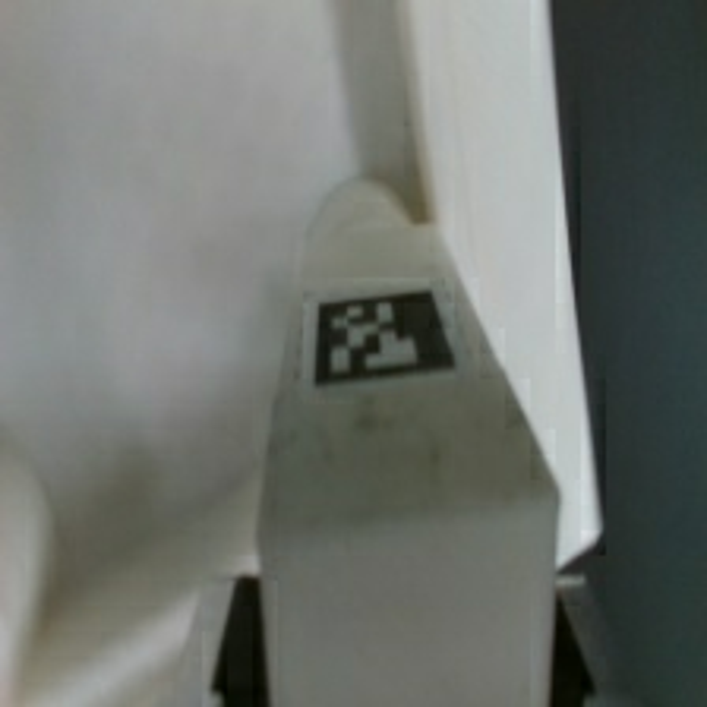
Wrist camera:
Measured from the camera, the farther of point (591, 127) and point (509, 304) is point (591, 127).
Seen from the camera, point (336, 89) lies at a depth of 129 millimetres.
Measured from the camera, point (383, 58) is 128 millimetres away.
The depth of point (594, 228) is 144 millimetres.
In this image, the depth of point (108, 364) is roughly 140 millimetres.
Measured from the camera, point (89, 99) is 125 millimetres away.
